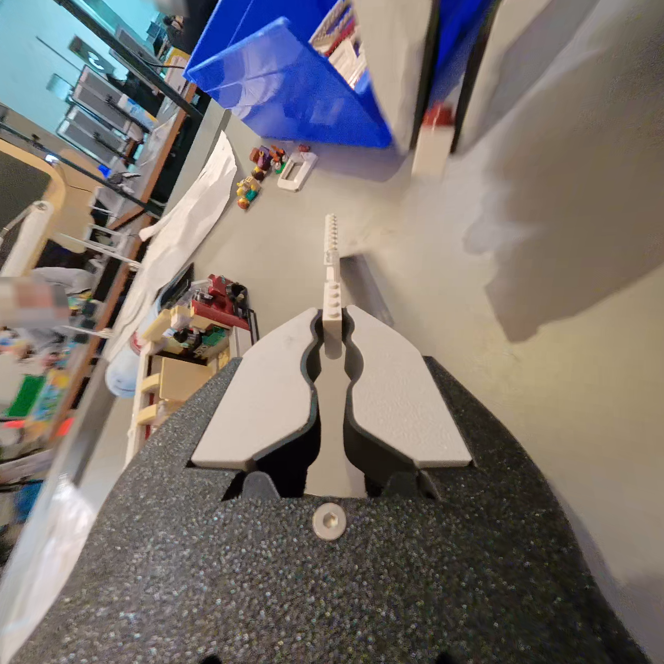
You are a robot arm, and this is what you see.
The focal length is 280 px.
Distance of the point at 568,245 from the lens?
(1) 124 millimetres
(2) 68 millimetres
(3) 411 millimetres
(4) 226 millimetres
Answer: 1
How far is it from the long white brick strip seen at 332,287 over to the point at 167,321?
(1) 146 millimetres
(2) 589 millimetres
(3) 293 millimetres
(4) 73 millimetres
Answer: 1
Compare the depth of the point at 112,137 and the blue bin seen at 287,90. Which is farther?
(1) the blue bin seen at 287,90
(2) the point at 112,137
Answer: 2
Can you tell me whether the long white brick strip seen at 332,287 or the grey table seen at 359,201 is closer to the camera?
(1) the long white brick strip
(2) the grey table
Answer: 1
Is the point at 475,271 less than 360 millimetres away from where the picture was taken?
(1) No
(2) Yes
Answer: 2
